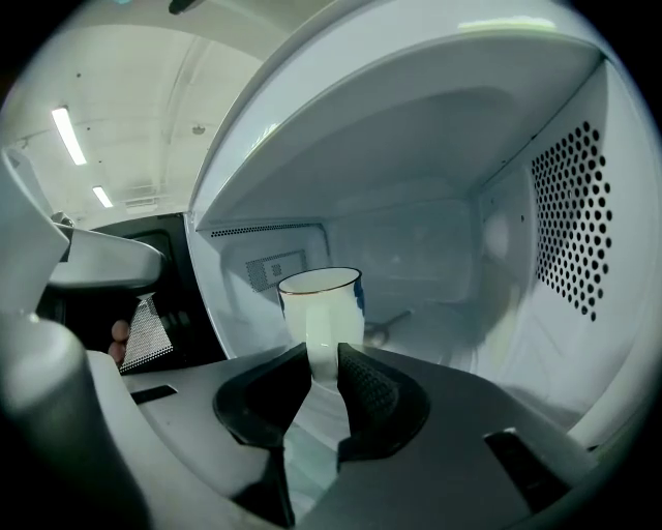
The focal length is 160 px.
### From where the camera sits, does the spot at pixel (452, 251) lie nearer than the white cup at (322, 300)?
no

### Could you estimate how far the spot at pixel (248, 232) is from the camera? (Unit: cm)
around 21.9 cm

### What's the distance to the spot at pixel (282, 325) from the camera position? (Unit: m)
around 0.252 m

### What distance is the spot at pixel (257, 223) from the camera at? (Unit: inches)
around 8.8 in

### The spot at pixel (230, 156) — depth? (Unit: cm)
around 6.1 cm

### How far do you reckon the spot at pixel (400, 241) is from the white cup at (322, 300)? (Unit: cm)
around 21.4 cm

